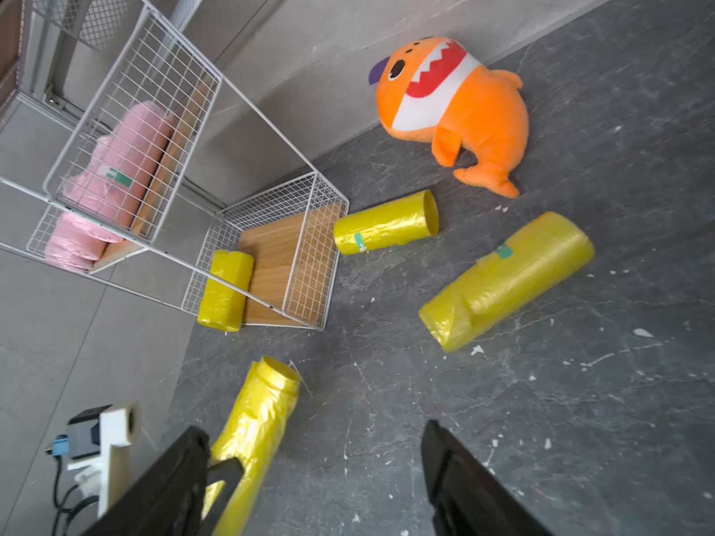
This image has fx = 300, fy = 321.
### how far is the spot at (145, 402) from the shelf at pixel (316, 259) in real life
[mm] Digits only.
519

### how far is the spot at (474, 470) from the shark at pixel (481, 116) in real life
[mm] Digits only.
337

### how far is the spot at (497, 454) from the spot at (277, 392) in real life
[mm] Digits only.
191

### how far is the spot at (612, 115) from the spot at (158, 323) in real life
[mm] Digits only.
826

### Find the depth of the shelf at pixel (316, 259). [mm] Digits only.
463

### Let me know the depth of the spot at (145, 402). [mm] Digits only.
610

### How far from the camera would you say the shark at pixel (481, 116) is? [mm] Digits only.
333

